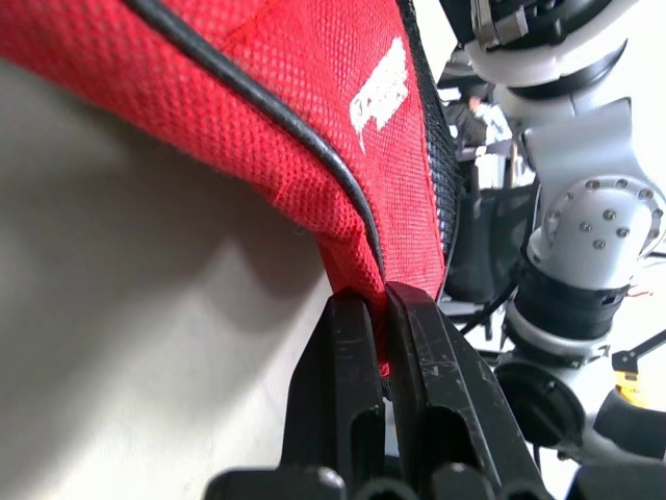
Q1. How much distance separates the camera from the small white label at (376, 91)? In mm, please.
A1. 123 millimeters

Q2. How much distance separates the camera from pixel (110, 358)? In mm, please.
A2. 110 millimeters

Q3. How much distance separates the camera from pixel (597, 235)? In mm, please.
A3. 196 millimeters

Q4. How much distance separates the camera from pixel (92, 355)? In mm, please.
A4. 105 millimeters

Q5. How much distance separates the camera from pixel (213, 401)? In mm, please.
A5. 144 millimeters

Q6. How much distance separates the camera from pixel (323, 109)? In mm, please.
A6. 67 millimeters

